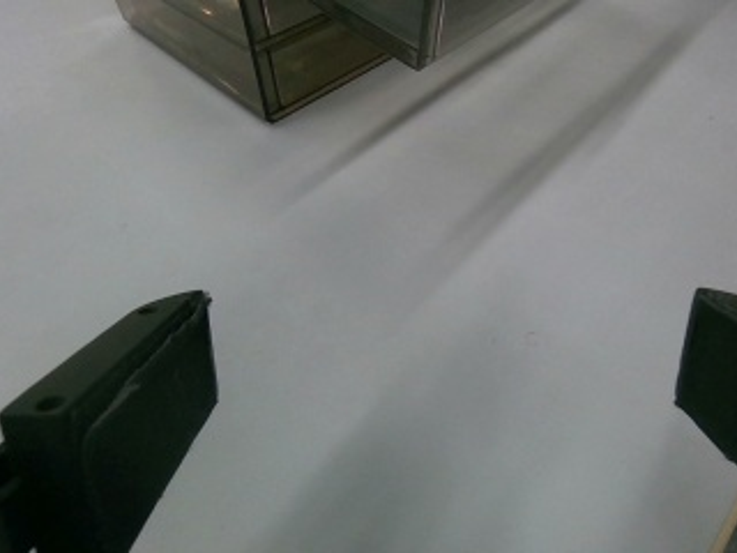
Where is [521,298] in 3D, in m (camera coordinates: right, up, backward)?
(0.055, -0.008, -0.176)

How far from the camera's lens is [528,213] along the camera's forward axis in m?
0.199

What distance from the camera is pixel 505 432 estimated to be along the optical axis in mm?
149

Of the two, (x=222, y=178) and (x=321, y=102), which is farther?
(x=321, y=102)

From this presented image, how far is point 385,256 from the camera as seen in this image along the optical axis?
189 mm

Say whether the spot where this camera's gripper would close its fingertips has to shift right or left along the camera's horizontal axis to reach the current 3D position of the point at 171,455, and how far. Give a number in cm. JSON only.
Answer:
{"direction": "left", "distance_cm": 4.6}

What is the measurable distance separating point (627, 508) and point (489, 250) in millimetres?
96

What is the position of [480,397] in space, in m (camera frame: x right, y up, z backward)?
(0.035, -0.038, -0.156)

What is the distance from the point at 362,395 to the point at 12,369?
0.372 feet

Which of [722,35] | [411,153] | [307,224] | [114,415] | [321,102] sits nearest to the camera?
[114,415]

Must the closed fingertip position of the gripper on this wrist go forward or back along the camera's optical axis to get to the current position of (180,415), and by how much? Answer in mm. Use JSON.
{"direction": "back", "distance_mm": 32}

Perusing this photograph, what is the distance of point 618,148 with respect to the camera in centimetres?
22.0

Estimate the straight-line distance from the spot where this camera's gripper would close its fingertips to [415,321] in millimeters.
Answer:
60

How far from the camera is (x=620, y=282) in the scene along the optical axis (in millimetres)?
179

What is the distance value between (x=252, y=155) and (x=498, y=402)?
14.7 cm

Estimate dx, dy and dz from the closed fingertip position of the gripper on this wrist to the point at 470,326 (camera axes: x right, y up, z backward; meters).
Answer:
(0.019, -0.010, -0.058)

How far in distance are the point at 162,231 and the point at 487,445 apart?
0.470 feet

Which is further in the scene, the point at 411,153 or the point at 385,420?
the point at 411,153

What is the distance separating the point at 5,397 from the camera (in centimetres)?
16.0

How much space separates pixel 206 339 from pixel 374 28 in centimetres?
11.4

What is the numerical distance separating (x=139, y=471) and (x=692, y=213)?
8.44 inches

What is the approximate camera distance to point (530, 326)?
16.9 cm

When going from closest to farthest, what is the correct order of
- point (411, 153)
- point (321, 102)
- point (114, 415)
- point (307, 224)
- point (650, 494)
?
point (114, 415)
point (650, 494)
point (307, 224)
point (411, 153)
point (321, 102)

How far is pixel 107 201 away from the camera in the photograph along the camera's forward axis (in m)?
0.209

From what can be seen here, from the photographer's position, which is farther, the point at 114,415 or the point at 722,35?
the point at 722,35

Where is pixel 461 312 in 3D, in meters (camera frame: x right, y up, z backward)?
(0.033, -0.012, -0.174)

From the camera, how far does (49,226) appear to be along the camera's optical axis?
0.201 meters
